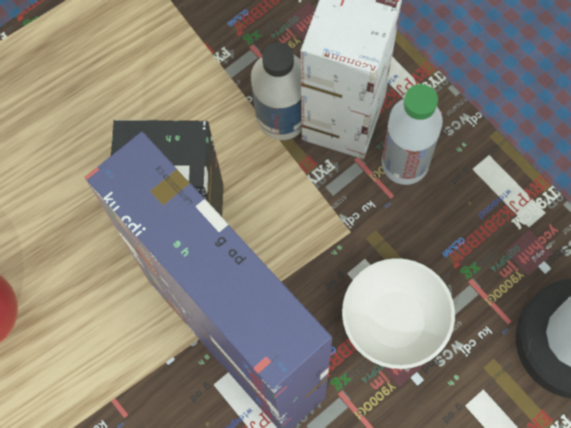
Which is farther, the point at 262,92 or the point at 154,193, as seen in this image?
the point at 262,92

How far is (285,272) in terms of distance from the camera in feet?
3.337

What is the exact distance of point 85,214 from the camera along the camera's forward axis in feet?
3.417

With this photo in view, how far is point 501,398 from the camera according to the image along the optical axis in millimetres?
974

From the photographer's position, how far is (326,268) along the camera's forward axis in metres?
1.018

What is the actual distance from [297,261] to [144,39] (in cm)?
30.6

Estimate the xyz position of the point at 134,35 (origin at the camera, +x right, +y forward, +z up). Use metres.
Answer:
(-0.167, 1.106, 0.198)

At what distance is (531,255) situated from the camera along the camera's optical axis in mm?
1018

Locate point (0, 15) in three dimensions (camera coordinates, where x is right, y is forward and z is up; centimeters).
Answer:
(-51.8, 181.4, 36.1)

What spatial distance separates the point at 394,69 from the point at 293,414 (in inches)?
16.06

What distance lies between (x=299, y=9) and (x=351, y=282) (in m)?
0.328

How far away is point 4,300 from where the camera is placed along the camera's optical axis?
0.955m

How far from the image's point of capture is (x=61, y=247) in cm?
103.1

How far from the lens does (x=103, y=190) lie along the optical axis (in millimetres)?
719

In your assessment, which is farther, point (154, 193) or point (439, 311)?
point (439, 311)

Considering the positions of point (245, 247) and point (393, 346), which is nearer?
point (245, 247)

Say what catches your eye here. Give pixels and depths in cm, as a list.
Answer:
- box (346, 71): 87.7 cm

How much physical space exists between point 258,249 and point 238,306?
33.7 cm
